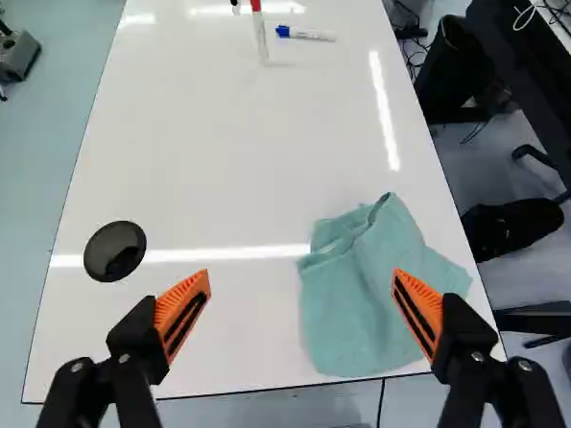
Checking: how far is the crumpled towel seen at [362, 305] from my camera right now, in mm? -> 266
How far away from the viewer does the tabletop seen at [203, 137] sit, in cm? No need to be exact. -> 40
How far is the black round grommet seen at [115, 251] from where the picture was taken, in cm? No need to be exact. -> 34
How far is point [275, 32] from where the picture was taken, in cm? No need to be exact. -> 49
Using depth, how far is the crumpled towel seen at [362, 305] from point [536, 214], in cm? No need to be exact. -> 112
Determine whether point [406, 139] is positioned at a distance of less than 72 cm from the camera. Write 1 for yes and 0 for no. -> 1
